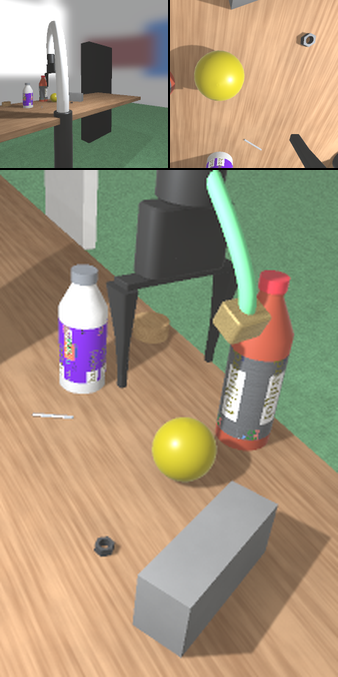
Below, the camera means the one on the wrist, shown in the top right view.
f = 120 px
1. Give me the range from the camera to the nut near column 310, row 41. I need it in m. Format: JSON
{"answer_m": 0.205}
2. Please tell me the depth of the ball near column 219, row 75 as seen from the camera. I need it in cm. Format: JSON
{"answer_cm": 12.9}
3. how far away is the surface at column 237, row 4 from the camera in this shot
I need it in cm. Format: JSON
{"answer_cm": 15.0}
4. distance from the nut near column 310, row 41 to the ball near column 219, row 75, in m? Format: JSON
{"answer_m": 0.147}
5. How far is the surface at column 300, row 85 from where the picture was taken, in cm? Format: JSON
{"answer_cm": 23.2}
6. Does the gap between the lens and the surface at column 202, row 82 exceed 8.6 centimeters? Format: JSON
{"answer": true}
